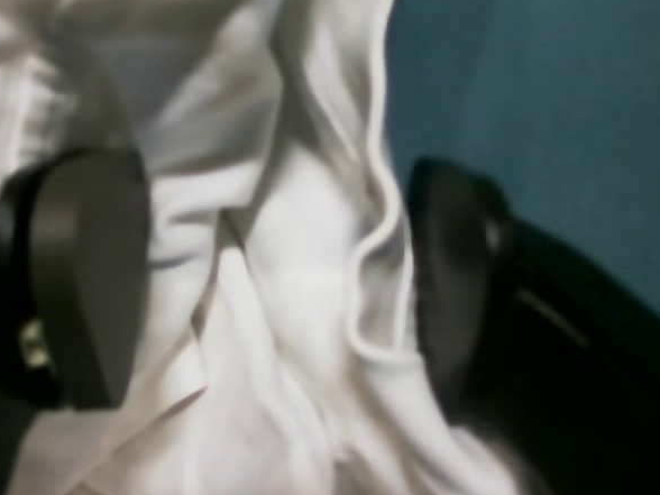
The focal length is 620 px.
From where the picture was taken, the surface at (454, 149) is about 4.7 inches away.
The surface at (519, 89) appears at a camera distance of 4.5 inches.
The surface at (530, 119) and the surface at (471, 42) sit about 0.7 inches from each other.
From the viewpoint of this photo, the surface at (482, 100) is 4.6 inches away.
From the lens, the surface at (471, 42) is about 4.6 inches away.
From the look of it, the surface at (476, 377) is 3.4 inches from the camera.
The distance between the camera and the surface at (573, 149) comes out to 4.4 inches.
